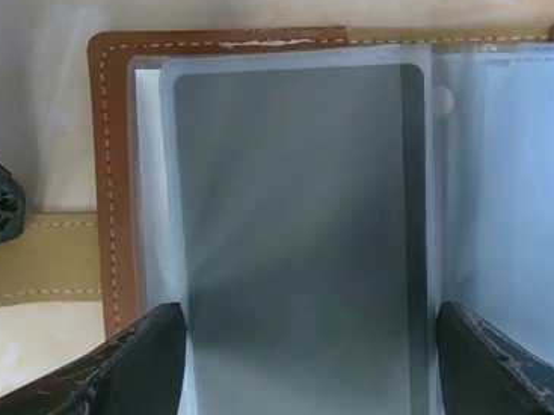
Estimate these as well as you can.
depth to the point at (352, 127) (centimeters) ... 14
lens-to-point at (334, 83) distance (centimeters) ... 14
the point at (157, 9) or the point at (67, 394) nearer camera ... point at (67, 394)
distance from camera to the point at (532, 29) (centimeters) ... 14
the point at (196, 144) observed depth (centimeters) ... 14
